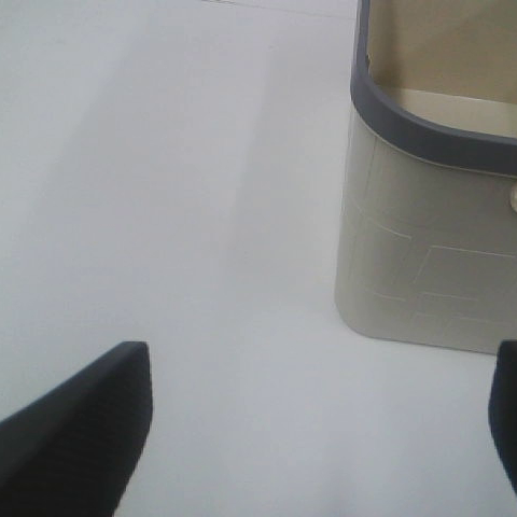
The beige bin at (x=494, y=270) sits 20.7 cm from the gripper's fingertips.
